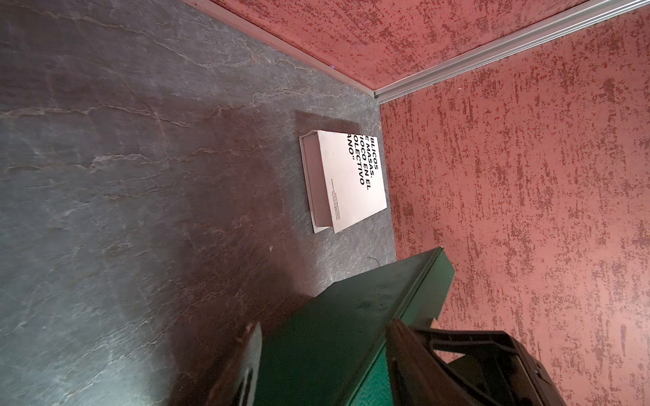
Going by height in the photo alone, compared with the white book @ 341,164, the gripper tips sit lower.
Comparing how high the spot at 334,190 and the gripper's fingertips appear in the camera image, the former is higher.
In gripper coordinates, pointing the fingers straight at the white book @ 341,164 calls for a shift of 3.4 cm to the right and 3.8 cm down.
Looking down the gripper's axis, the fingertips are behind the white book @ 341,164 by 32.2 cm.
